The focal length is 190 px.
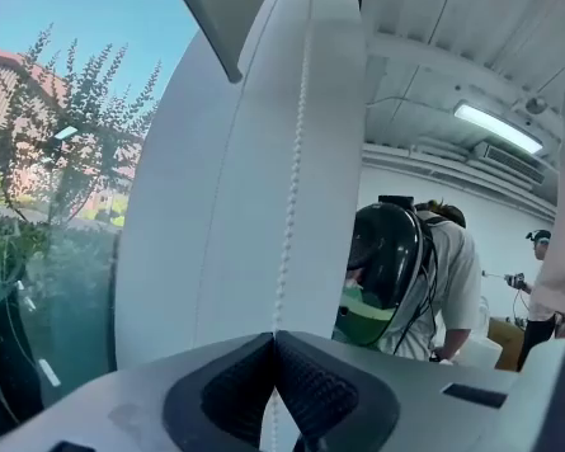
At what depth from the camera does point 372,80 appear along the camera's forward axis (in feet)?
5.067

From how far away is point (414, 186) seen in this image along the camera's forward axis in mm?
2399

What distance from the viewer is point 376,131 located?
2.300 meters

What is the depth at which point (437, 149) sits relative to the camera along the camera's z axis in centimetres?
203.0

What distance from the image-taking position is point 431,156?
6.550 ft

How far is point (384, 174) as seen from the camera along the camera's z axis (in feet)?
8.144

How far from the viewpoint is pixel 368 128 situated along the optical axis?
7.539 ft
